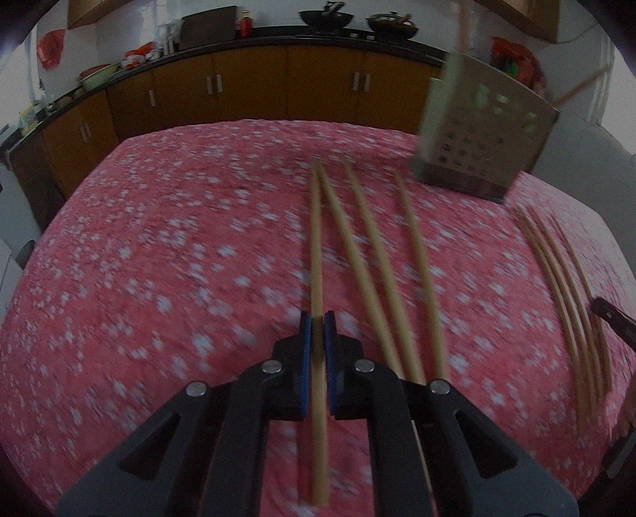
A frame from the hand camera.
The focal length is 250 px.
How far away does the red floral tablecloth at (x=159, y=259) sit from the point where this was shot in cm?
15.1cm.
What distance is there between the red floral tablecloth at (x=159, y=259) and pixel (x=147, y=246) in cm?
2.2cm.
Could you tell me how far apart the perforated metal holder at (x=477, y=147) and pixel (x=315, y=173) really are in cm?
16.9cm.
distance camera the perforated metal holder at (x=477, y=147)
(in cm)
18.8cm.
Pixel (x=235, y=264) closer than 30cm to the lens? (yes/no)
Yes.
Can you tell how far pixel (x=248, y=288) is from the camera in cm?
14.3cm.
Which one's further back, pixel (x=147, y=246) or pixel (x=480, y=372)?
Pixel (x=147, y=246).
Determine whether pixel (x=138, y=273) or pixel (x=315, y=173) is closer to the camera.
Pixel (x=138, y=273).
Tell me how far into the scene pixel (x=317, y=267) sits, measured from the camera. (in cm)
15.3cm.
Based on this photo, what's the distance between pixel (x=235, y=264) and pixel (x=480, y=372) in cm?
17.3cm.
